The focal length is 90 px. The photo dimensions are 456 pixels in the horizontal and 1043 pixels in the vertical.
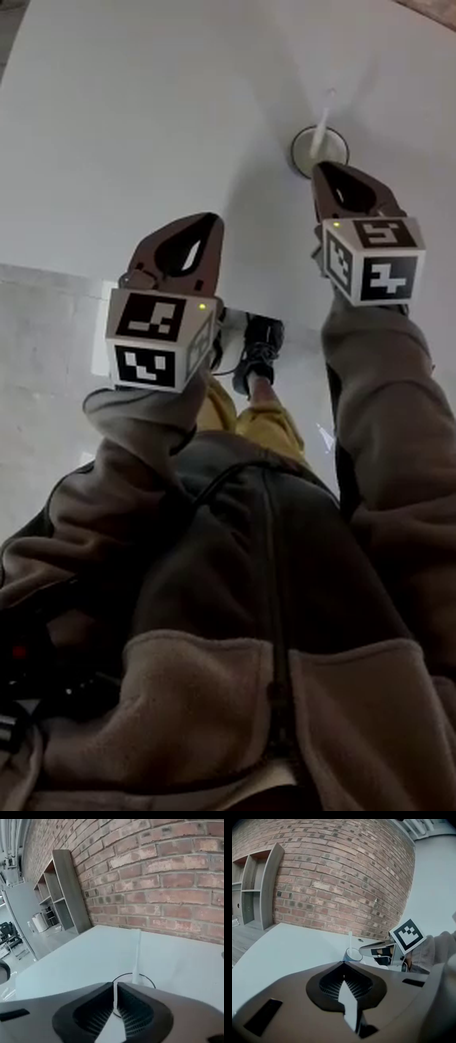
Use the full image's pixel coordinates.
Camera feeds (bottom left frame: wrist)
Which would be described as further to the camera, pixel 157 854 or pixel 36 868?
pixel 36 868

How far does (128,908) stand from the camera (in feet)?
1.534

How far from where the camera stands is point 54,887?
70.0 cm

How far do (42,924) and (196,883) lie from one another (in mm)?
1341

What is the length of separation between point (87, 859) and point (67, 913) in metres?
0.492

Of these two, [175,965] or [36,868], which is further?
[36,868]

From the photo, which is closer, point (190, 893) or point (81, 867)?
point (190, 893)

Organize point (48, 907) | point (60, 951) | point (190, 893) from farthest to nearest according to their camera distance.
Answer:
point (48, 907) > point (60, 951) > point (190, 893)

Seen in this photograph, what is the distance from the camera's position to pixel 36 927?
98.8cm

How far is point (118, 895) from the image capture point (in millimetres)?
470

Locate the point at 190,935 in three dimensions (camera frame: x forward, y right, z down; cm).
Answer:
(31.9, 31.3, 1.4)

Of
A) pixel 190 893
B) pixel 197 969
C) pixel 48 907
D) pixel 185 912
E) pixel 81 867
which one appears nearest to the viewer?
pixel 197 969

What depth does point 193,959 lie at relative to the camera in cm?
24.3

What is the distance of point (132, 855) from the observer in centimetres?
32.8

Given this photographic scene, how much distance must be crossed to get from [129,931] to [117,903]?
6.34 inches

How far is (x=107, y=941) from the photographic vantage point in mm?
462

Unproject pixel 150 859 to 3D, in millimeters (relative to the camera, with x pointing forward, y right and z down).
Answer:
(296, 139, -268)

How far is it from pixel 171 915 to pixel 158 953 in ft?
0.536

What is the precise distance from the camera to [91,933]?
1.911 feet

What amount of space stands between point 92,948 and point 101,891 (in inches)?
12.70

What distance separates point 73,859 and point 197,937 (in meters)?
0.819

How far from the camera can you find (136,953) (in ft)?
1.136

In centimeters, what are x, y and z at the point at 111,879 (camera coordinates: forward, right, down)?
(45.0, -0.4, -25.5)
